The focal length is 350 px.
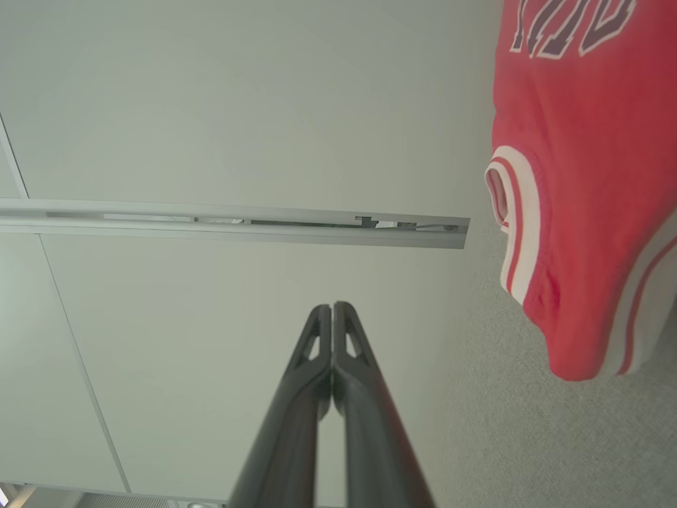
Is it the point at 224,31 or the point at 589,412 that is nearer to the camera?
the point at 589,412

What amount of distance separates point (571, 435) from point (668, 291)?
12.6cm

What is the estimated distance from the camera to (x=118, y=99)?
22.02 inches

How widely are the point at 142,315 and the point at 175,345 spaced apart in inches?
3.78

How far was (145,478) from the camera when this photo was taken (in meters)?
0.945

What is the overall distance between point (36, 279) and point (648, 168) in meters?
0.945

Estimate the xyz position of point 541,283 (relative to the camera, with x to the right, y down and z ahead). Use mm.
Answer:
(105, 15, 182)

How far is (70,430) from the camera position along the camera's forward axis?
878 mm

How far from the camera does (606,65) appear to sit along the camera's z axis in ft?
0.458

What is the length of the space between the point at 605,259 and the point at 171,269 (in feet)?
2.300

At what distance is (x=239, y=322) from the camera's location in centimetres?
72.7

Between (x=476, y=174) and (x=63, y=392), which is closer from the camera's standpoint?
(x=476, y=174)

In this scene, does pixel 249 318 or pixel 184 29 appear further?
pixel 249 318

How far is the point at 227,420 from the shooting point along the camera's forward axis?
84.4 cm

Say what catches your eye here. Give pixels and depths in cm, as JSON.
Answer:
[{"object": "garment", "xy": [612, 177], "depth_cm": 13.4}]

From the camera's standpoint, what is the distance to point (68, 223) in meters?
0.644

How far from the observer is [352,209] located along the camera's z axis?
63.1cm

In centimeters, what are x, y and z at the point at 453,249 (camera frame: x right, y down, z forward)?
(21.4, -0.8, 66.1)
